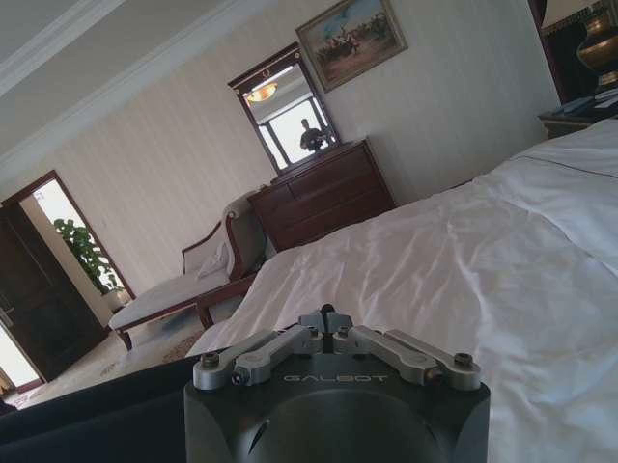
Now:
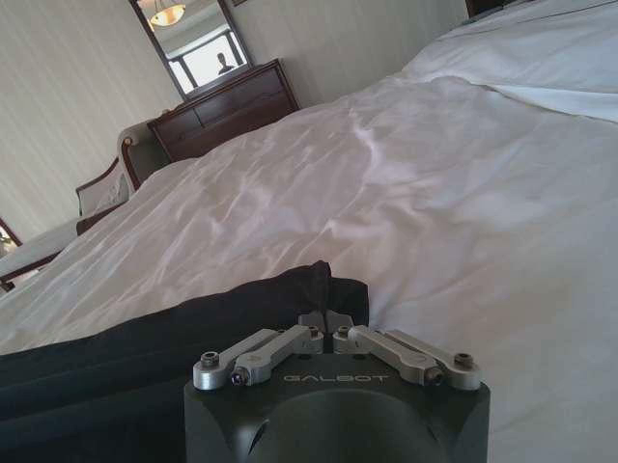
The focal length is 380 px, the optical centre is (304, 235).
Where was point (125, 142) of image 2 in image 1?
[229, 215]
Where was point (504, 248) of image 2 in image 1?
out of view
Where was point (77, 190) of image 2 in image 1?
[183, 251]
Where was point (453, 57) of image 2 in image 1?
[548, 199]
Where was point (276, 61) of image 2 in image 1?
[364, 141]
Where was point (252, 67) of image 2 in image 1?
[340, 144]
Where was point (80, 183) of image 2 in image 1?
[186, 245]
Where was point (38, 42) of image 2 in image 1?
[163, 131]
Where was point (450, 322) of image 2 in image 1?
out of view
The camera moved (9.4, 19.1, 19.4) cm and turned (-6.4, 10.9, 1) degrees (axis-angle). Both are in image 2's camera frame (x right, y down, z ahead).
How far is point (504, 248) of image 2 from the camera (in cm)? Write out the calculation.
Same point in image 1: out of view, so can't triangulate
Depth by eye ≈ 29.4 cm
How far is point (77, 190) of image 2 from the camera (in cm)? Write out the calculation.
Same point in image 1: (183, 251)
Lens distortion: small
With the camera's turn undone = (183, 251) rotated by (6.4, -10.9, -1) degrees = (97, 211)
Shift in y = 211 − 190 = 21 px
Pixels from centre = 211 − 235 = -24 px
Depth = (focal length × move down − pixels from centre × move ahead) ÷ shift = (380 × 19.1 − (-24) × 19.4) ÷ 21 = (7258 − (-465.6)) ÷ 21 = 7723.6 ÷ 21 = 367.8 cm
